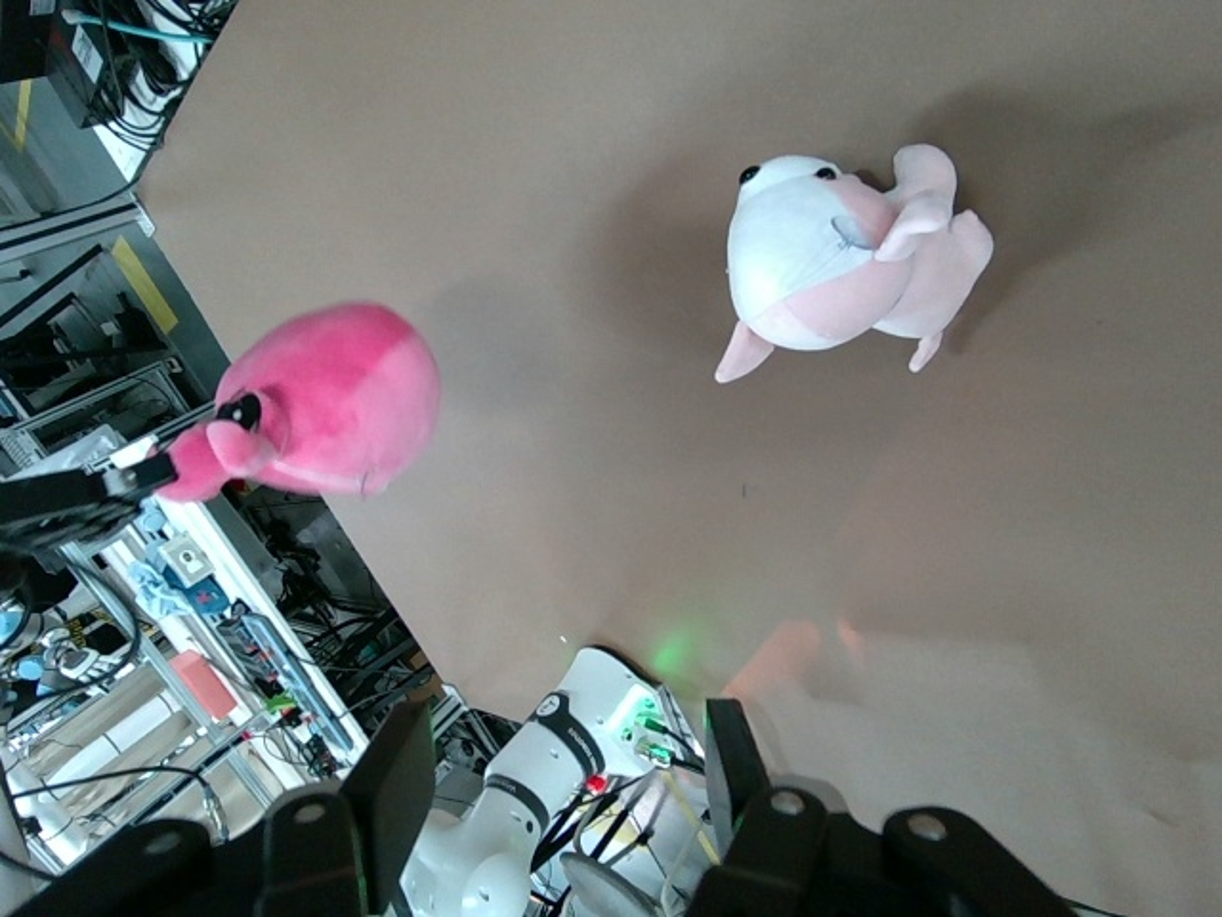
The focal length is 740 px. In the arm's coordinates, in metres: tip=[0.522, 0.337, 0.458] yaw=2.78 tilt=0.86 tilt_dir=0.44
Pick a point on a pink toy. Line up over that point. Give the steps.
Pink toy: pixel (837, 258)
Spot straight below the gripper: (1067, 179)
Error right in the picture ≈ -0.074 m
Error up in the picture ≈ -0.016 m
Picture right, in the arm's axes = (cos(yaw), sin(yaw)) = (cos(2.78), sin(2.78)) = (-0.935, 0.354)
Picture up, in the arm's axes = (-sin(yaw), cos(yaw)) = (-0.354, -0.935)
Move = error right × picture right + error up × picture up = -0.074 × (-0.935, 0.354) + (-0.016) × (-0.354, -0.935) = (0.075, -0.011) m
Target = tip + move = (0.522, 0.337) + (0.075, -0.011) = (0.597, 0.326) m
Length of the move = √(0.075² + (-0.011)²) = 0.076 m
Lined up before moving (within 0.02 m)? 0.076 ≥ 0.02, so no
